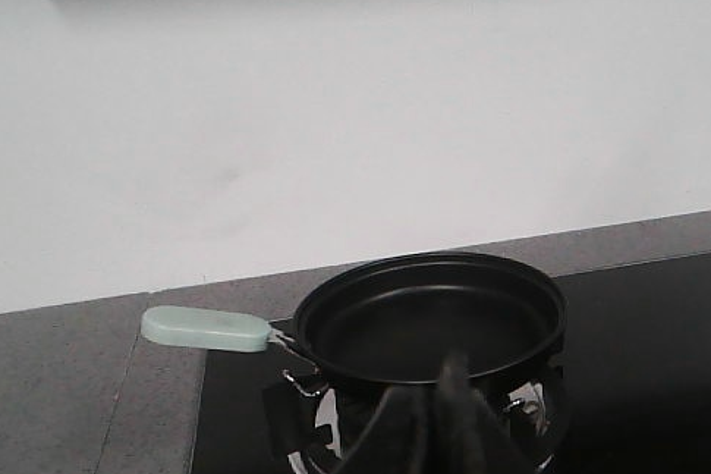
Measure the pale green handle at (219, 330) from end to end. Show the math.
Physical size ≈ 6.3 cm
Edges: (143, 322), (269, 336)
Apparent size = sqrt((269 - 143)^2 + (336 - 322)^2) = 127 px
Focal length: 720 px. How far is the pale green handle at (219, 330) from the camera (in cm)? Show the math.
Distance = focal length * physical size / apparent size = 720 * 6.3 / 127 = 35.7 cm
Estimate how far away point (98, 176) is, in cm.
62.3
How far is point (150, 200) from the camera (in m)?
0.64
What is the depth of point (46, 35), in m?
0.57
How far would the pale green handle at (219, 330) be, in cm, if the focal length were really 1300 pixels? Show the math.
Distance = focal length * physical size / apparent size = 1300 * 6.3 / 127 = 64.5 cm
